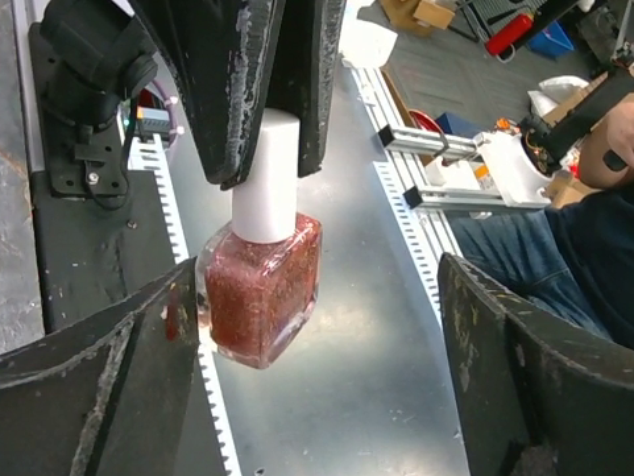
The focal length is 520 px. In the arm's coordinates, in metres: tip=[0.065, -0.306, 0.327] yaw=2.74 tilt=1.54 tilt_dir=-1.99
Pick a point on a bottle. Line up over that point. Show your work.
Bottle: at (257, 267)
Spot straight below the gripper: (321, 264)
Error right in the picture ≈ -0.025 m
Error up in the picture ≈ -0.015 m
Picture right, in the arm's axes = (cos(yaw), sin(yaw)) = (cos(2.74), sin(2.74)) = (-0.920, 0.391)
Picture up, in the arm's axes = (-sin(yaw), cos(yaw)) = (-0.391, -0.920)
Move = error right · picture right + error up · picture up = -0.025 · (-0.920, 0.391) + (-0.015) · (-0.391, -0.920) = (0.029, 0.004) m
New position = tip + move = (0.065, -0.306) + (0.029, 0.004) = (0.094, -0.302) m
Distance to move = √(0.029² + 0.004²) = 0.029 m
Lined up before the move (within 0.02 m)? 0.029 ≥ 0.02, so no
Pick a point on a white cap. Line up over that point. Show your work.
White cap: at (265, 197)
Spot straight below the gripper: (321, 264)
Error right in the picture ≈ -0.030 m
Error up in the picture ≈ -0.002 m
Picture right, in the arm's axes = (cos(yaw), sin(yaw)) = (cos(2.74), sin(2.74)) = (-0.920, 0.391)
Picture up, in the arm's axes = (-sin(yaw), cos(yaw)) = (-0.391, -0.920)
Move = error right · picture right + error up · picture up = -0.030 · (-0.920, 0.391) + (-0.002) · (-0.391, -0.920) = (0.028, -0.010) m
New position = tip + move = (0.065, -0.306) + (0.028, -0.010) = (0.093, -0.316) m
Distance to move = √(0.028² + (-0.010)²) = 0.030 m
Lined up before the move (within 0.02 m)? 0.030 ≥ 0.02, so no
